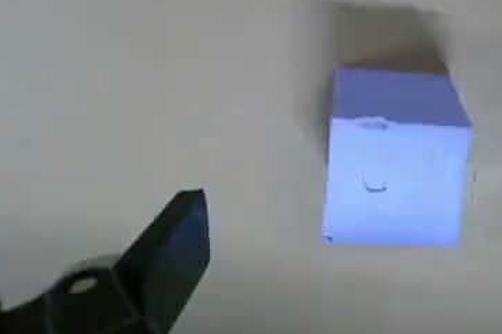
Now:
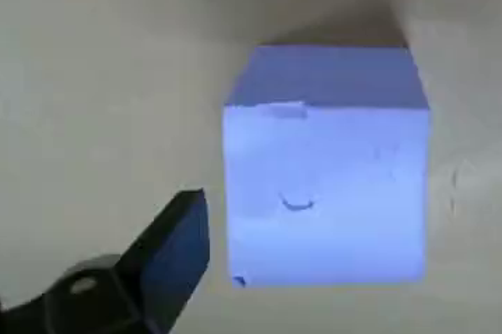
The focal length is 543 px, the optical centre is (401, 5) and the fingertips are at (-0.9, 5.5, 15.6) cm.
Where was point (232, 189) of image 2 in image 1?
[333, 174]
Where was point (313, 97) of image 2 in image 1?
[390, 113]
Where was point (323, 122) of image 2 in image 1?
[397, 132]
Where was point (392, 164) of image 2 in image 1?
[440, 164]
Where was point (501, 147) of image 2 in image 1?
out of view
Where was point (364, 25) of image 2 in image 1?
[415, 55]
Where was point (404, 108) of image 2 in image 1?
[453, 126]
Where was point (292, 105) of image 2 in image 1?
[378, 120]
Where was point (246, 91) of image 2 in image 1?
[342, 106]
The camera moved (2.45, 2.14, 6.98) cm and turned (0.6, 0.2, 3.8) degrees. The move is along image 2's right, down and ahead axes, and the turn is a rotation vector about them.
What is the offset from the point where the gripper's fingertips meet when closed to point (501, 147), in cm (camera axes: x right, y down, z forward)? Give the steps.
In image 1: out of view, so can't triangulate
Depth ≈ 22.4 cm
Right of the camera = (x − centre x) × depth / focal length = (501 − 401) × 22.4 / 543 = 4.1 cm
Down from the camera = (y − centre y) × depth / focal length = (147 − 5) × 22.4 / 543 = 5.9 cm
Offset = (right, down, depth) − fingertips = (4.1, 5.9, 22.4) − (-0.9, 5.5, 15.6) = (5.0, 0.4, 6.8) cm
Is that point where the fingertips would close? no
